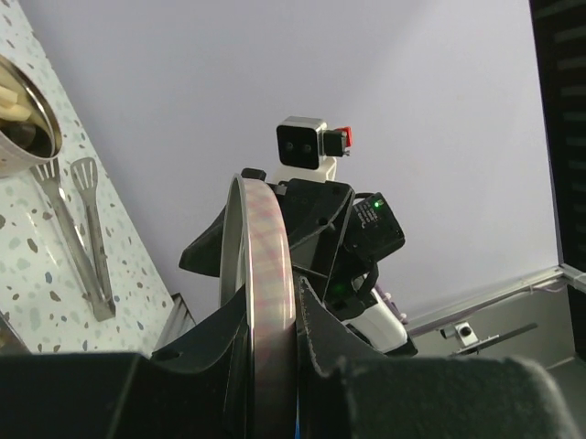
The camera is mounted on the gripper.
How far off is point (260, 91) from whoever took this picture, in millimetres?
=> 734
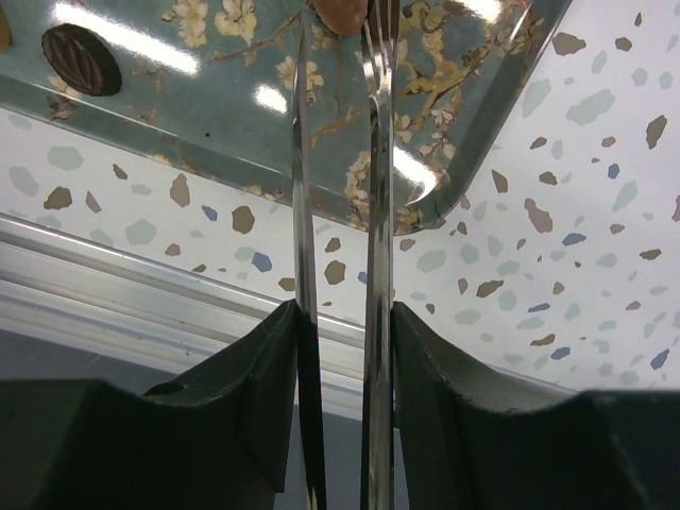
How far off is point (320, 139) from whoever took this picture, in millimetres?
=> 239
